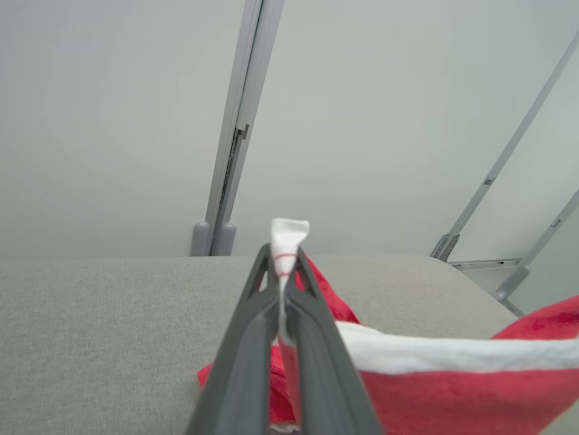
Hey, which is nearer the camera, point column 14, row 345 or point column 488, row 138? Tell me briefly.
Point column 14, row 345 is nearer the lens.
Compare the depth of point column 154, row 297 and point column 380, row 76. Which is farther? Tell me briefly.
My answer is point column 380, row 76.
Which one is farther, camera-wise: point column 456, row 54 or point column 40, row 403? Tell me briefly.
Farther: point column 456, row 54
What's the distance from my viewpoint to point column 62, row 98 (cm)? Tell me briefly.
Looks like 48.3 cm.
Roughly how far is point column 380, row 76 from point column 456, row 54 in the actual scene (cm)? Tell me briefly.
Approximately 22.4 cm.
